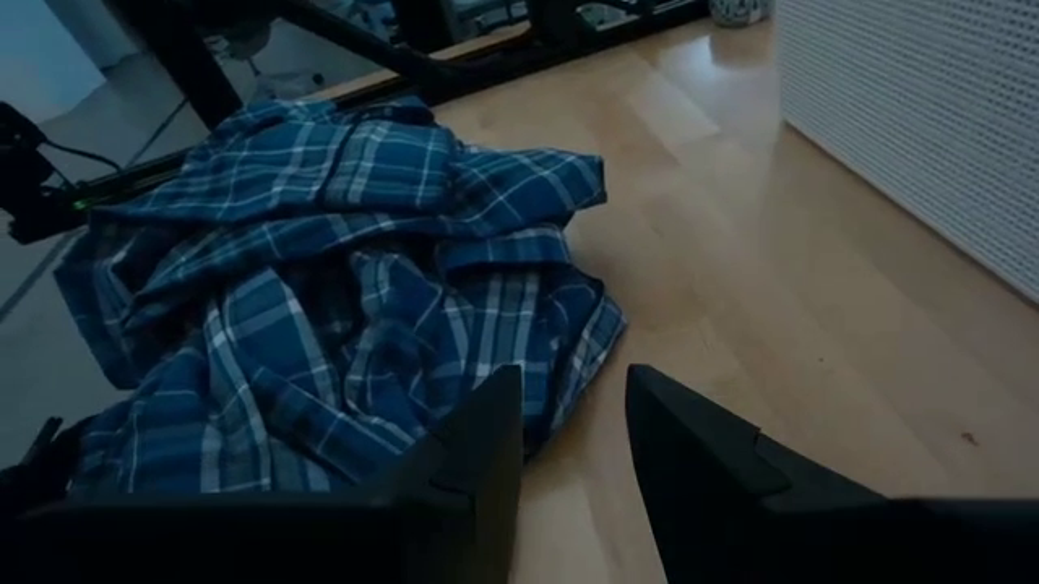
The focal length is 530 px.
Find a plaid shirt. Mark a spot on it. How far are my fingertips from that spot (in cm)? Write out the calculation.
Where the fingertips would meet: pixel (571, 385), depth ≈ 10.9 cm
Plaid shirt: pixel (325, 292), depth ≈ 25.4 cm
Ahead = object depth − fingertip depth = 25.4 − 10.9 = 14.5 cm
Right of the fingertips ≈ -10.5 cm
Down from the fingertips ≈ -2.0 cm
Straight-line distance = √(ahead² + right² + down²) = √(14.5² + (-10.5)² + (-2.0)²) = 18.0 cm
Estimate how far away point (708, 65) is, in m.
0.542
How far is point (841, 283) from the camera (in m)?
0.296
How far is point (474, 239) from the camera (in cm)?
27.8
